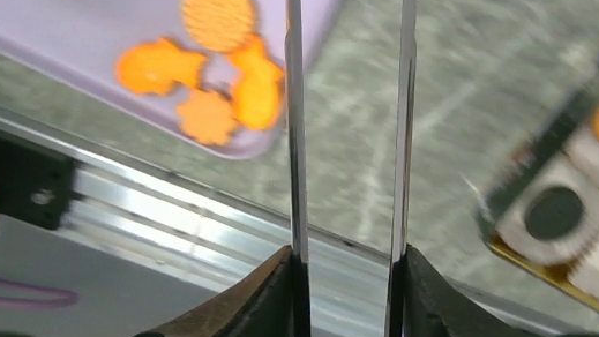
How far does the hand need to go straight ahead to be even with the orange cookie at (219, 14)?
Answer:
202 mm
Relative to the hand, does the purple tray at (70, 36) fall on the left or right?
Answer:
Left
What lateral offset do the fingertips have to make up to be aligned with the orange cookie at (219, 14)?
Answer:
Left 92 mm
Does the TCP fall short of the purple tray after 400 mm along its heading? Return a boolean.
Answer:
False
